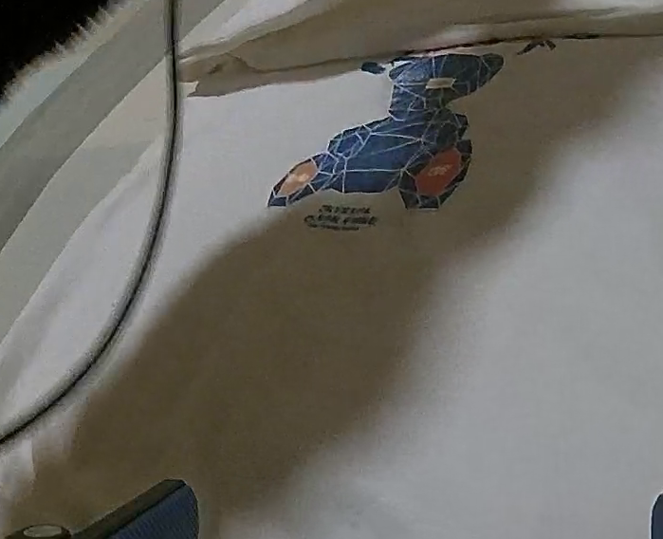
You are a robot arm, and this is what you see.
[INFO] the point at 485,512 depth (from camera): 17.5 cm
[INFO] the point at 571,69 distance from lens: 30.0 cm
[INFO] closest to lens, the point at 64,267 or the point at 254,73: The point at 64,267
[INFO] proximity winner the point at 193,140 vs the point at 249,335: The point at 249,335
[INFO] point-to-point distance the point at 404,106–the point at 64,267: 21.6 cm
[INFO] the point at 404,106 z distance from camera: 34.5 cm
